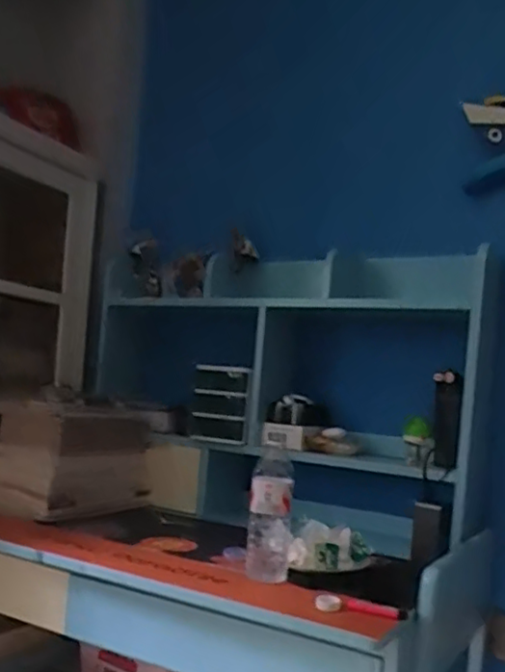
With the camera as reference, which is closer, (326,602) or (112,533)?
(326,602)

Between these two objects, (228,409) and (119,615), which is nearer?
(119,615)

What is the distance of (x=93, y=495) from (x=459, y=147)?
1.15m

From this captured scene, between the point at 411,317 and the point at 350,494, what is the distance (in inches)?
15.04

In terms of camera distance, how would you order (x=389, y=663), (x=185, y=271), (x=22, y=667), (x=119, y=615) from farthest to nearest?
(x=185, y=271) > (x=22, y=667) > (x=119, y=615) > (x=389, y=663)

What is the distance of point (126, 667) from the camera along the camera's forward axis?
4.525ft

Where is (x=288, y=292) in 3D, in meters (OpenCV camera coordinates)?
(0.083, -0.094, 1.454)

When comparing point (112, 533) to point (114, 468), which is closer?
point (112, 533)

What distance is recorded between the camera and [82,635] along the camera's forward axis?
112.3cm

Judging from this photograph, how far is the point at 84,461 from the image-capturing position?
135.0 cm

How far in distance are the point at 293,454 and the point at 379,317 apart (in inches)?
13.12

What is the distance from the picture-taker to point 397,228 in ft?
6.26

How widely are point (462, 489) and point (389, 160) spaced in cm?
92.1

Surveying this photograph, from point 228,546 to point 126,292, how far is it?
2.714 feet

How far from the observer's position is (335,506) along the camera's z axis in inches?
51.25

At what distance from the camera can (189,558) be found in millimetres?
1060

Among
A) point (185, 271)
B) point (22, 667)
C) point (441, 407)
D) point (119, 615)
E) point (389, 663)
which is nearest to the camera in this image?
point (389, 663)

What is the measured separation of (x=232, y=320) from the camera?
4.827ft

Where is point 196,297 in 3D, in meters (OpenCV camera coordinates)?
(-0.129, -0.087, 1.536)

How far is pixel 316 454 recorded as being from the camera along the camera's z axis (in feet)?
4.22

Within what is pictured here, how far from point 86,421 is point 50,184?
1.923ft

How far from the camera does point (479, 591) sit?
3.728 ft

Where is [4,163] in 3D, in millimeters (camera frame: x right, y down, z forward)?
(-523, -360, 1469)
